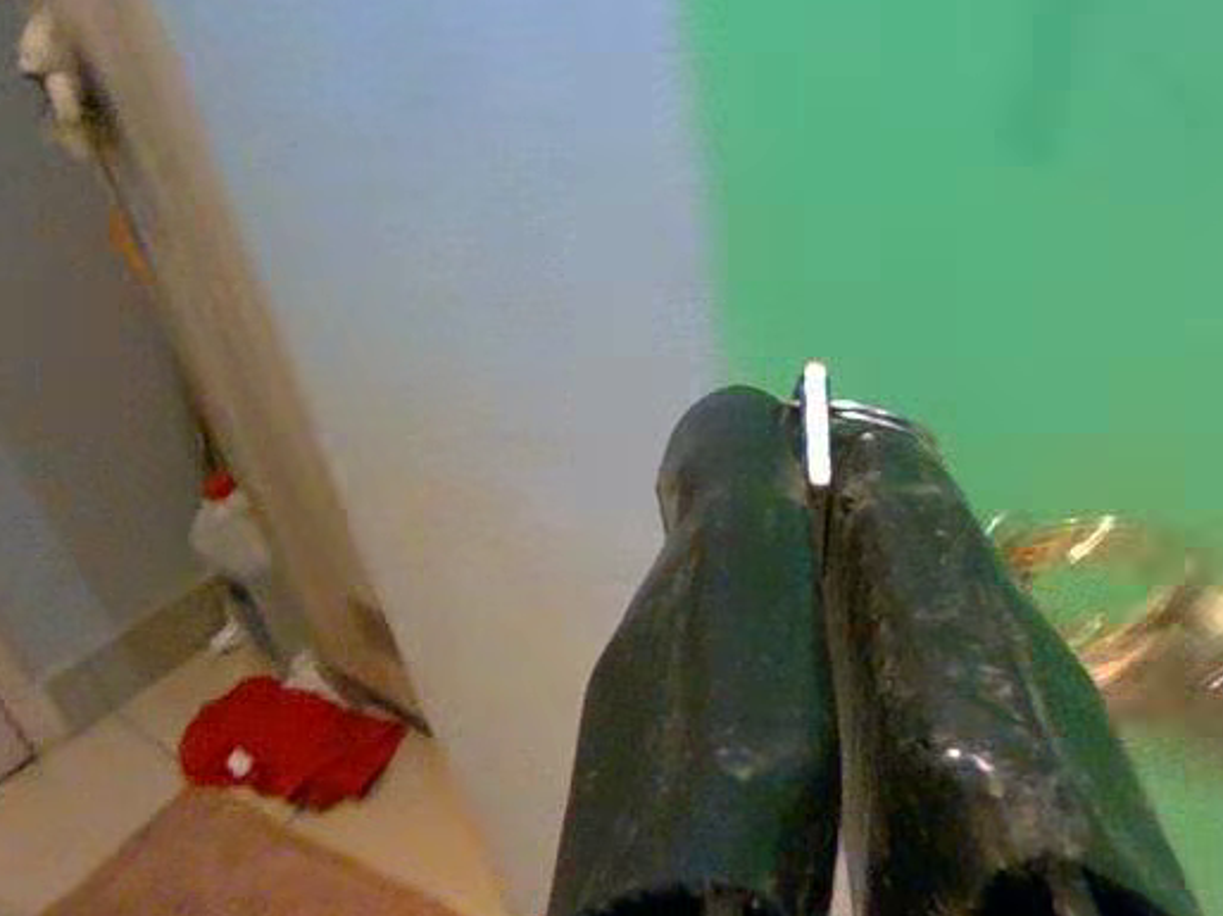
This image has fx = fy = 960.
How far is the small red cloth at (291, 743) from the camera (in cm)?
104.2
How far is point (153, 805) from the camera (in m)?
1.049
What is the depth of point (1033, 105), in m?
0.203
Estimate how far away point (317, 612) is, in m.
1.036
